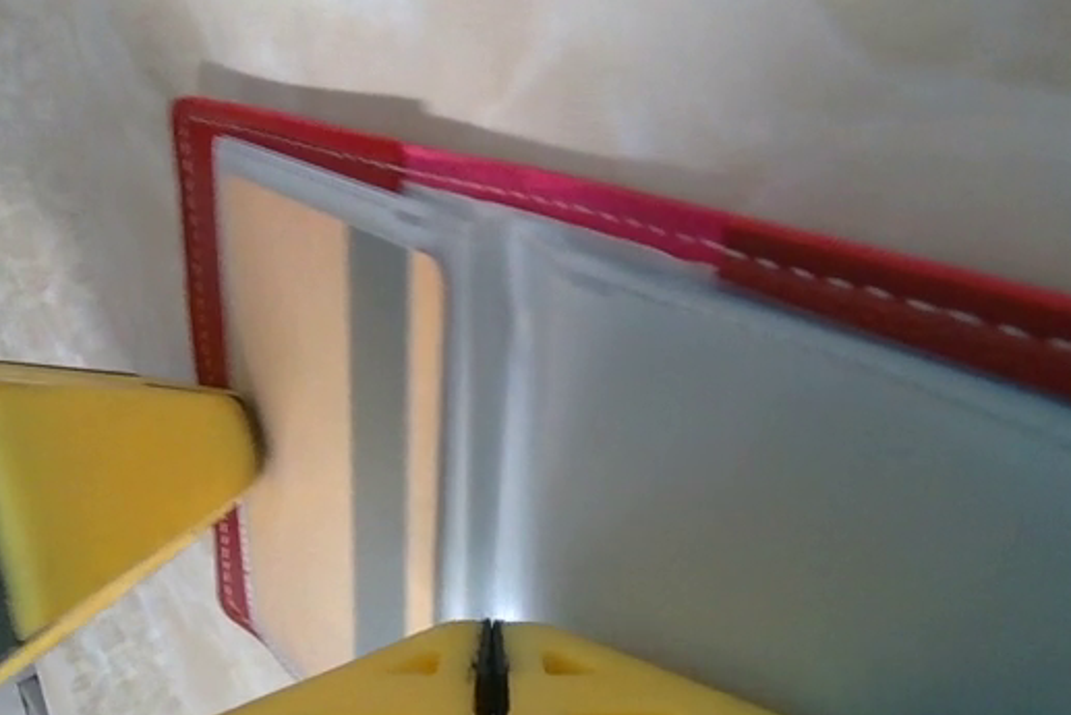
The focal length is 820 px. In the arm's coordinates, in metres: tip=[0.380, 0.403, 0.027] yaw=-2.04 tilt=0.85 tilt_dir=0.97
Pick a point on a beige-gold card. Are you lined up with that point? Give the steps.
Beige-gold card: pixel (334, 307)
Spot straight below the gripper: (551, 625)
Gap right in the image ~ -0.044 m
Gap up in the image ~ 0.030 m
Image right, in the arm's axes = (cos(yaw), sin(yaw)) = (cos(-2.04), sin(-2.04)) = (-0.452, -0.892)
Image up, in the arm's axes = (-sin(yaw), cos(yaw)) = (0.892, -0.452)
Move = gap right * image right + gap up * image up = -0.044 * (-0.452, -0.892) + 0.030 * (0.892, -0.452) = (0.047, 0.026) m
Goal = tip + move = (0.380, 0.403) + (0.047, 0.026) = (0.427, 0.429) m
Length of the move = sqrt(0.047**2 + 0.026**2) = 0.054 m
Lined up (within 0.02 m)? 0.054 >= 0.02, so no
